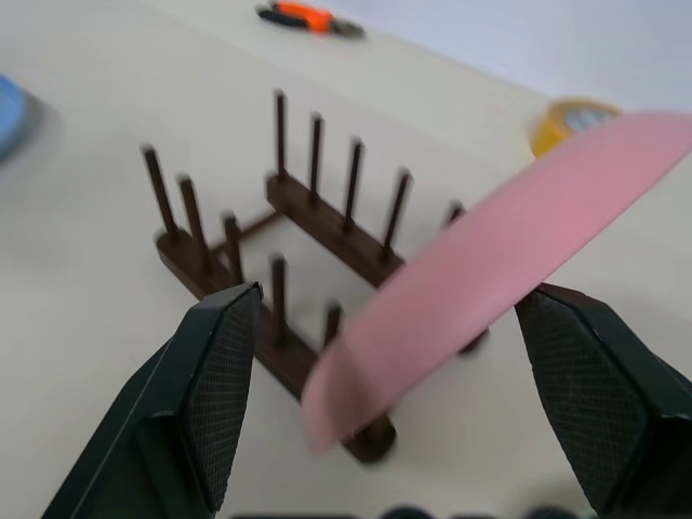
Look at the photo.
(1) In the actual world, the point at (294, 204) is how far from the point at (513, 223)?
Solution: That's roughly 9.7 inches.
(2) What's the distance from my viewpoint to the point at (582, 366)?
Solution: 3.0 inches, roughly.
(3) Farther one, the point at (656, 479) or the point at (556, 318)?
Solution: The point at (556, 318).
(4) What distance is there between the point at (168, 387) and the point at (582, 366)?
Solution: 2.7 inches
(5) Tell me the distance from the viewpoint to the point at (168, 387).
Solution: I'd say 2.5 inches.
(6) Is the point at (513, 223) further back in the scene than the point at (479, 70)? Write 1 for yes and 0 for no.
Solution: 0
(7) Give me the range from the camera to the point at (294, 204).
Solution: Depth: 13.0 inches.
